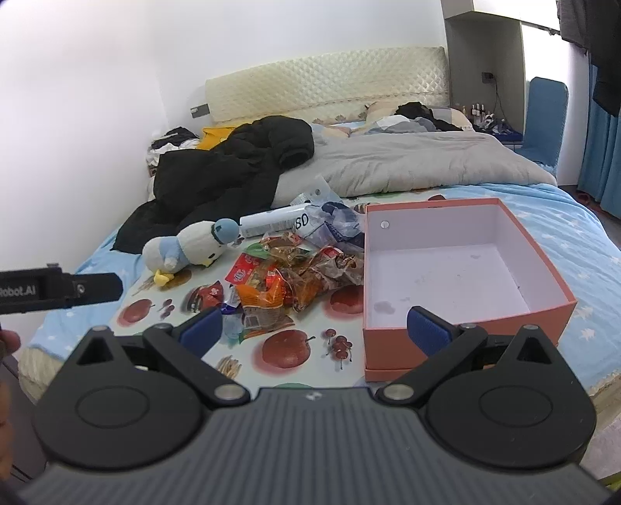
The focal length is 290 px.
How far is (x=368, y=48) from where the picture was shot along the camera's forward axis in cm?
173.5

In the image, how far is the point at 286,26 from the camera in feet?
5.540

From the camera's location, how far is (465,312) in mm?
447

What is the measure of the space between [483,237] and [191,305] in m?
0.682

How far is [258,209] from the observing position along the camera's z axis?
87.5 cm

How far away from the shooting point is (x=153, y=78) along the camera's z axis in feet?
6.101

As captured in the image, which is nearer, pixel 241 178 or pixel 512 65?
pixel 241 178

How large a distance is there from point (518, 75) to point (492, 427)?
2.189m

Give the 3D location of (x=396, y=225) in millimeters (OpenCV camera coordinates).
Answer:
(178, -33, 610)

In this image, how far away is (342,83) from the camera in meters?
1.829

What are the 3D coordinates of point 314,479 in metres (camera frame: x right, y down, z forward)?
(0.000, 0.038, 0.034)

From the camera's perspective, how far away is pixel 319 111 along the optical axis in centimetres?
193.5

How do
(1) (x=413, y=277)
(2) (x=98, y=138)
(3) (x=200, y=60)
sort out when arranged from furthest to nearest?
1. (3) (x=200, y=60)
2. (2) (x=98, y=138)
3. (1) (x=413, y=277)

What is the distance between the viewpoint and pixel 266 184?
90.6cm

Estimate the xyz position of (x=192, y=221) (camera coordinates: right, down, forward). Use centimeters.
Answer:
(-37.3, -5.8, 82.7)

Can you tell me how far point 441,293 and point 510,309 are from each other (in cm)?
13.9

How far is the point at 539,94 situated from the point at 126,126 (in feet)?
9.016

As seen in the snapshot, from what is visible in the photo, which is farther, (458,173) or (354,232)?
(458,173)

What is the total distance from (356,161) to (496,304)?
25.48 inches

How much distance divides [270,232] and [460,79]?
1938mm

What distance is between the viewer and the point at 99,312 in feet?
1.959

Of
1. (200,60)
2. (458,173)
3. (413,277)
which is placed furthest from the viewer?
(200,60)

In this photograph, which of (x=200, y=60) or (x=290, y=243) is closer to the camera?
(x=290, y=243)
